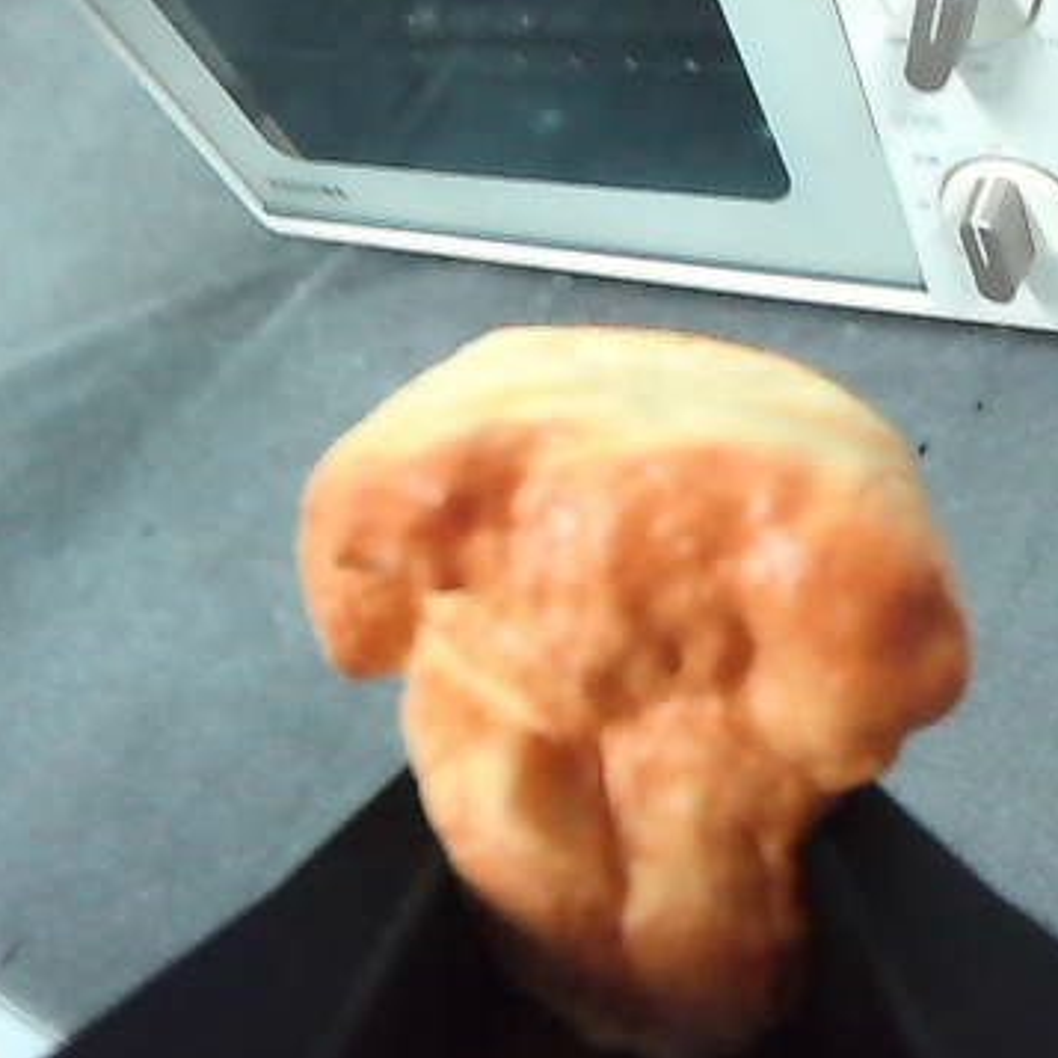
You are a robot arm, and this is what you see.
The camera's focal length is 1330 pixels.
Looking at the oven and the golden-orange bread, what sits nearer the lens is the golden-orange bread.
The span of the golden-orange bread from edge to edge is 39 millimetres.
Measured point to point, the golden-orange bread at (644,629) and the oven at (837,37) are 273 millimetres apart.
